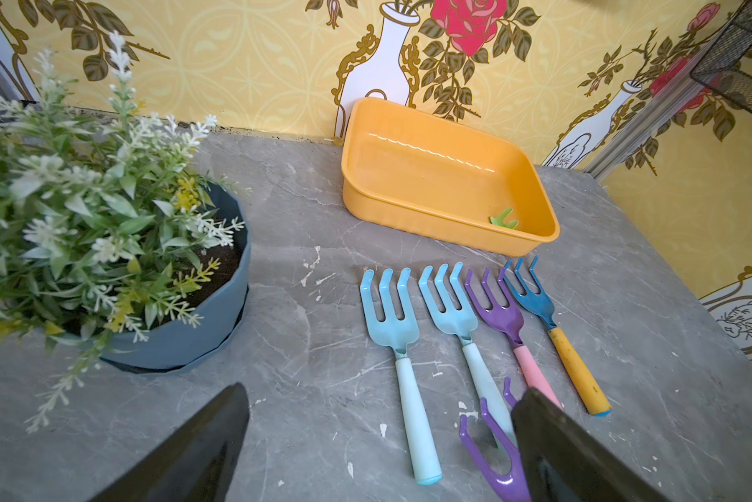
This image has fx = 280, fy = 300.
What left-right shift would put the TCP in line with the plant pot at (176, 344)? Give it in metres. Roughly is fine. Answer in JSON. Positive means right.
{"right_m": -0.14}

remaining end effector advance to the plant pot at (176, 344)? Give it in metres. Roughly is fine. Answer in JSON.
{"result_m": 0.08}

